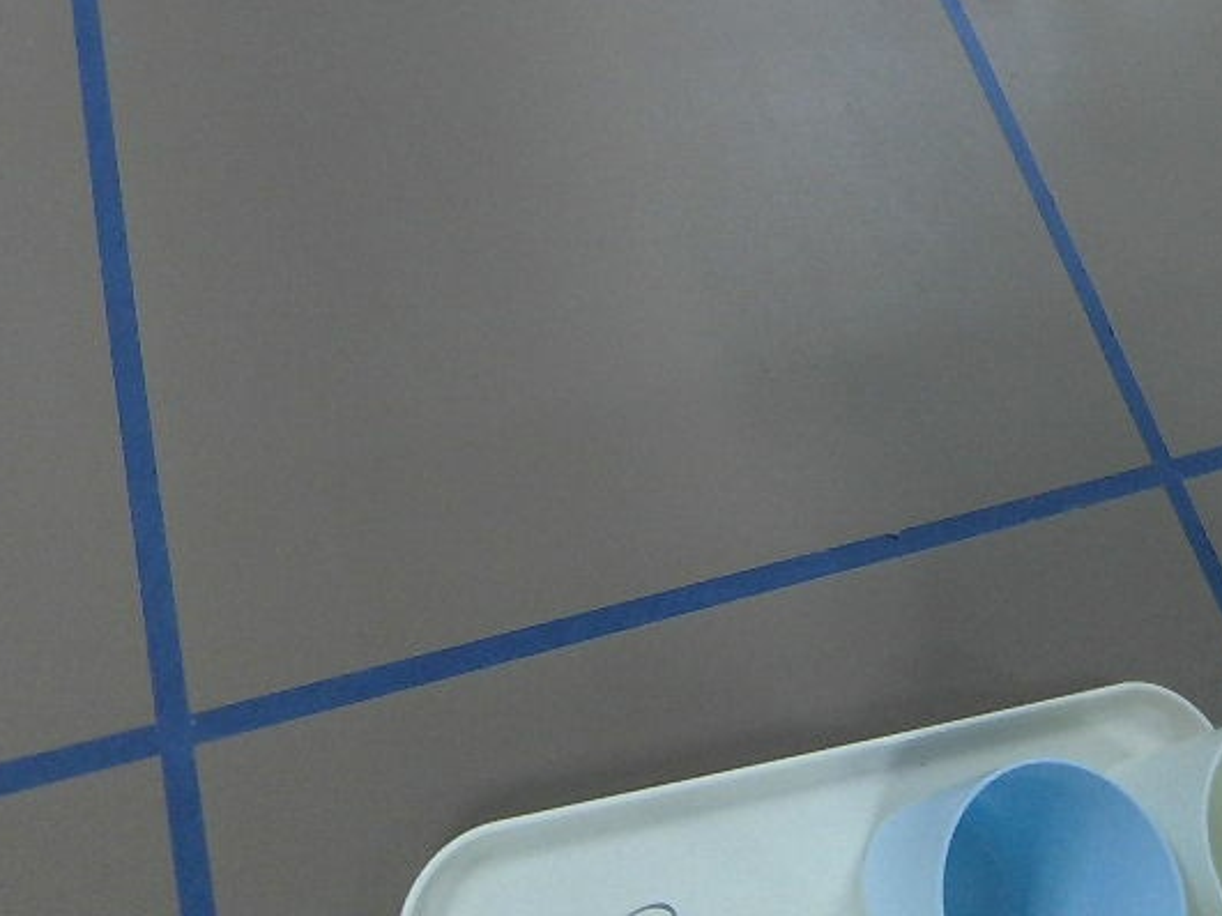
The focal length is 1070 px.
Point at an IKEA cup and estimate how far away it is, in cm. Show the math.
Location: (1039, 836)
Opposite edges: (873, 837), (1163, 837)
Apparent size = 1163 − 873 = 290 px
Real size ≈ 9.1 cm
Distance from the camera = focal length × real size ÷ apparent size = 1070 × 9.1 ÷ 290 = 33.6 cm
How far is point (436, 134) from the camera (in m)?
0.452
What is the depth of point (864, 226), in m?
0.480
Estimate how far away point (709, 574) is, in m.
0.403
